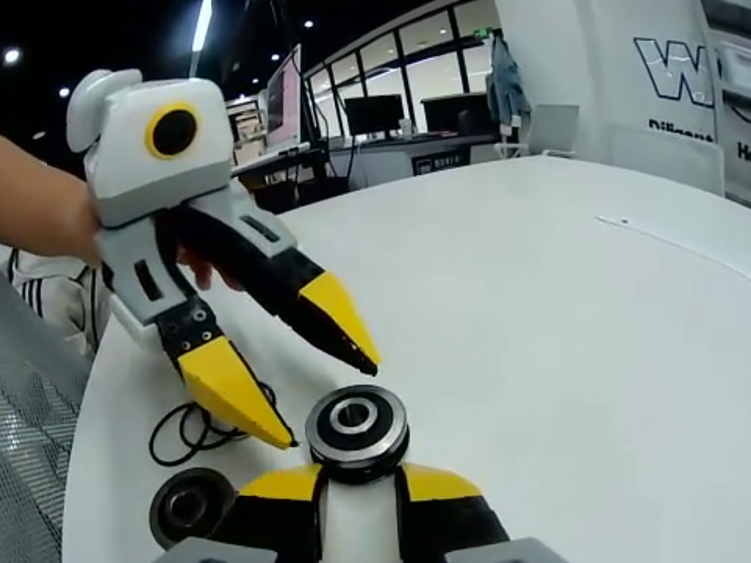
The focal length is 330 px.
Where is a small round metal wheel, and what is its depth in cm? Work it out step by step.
Location: (357, 426)
Endpoints: (309, 444), (408, 424)
Span in pixels = √((408 − 309)² + (444 − 424)²) = 101 px
True span ≈ 4.0 cm
Distance from the camera = focal length × true span ÷ span in pixels = 330 × 4.0 ÷ 101 = 13.1 cm
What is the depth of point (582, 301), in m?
0.19
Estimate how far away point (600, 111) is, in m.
1.34
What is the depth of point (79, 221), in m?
0.14
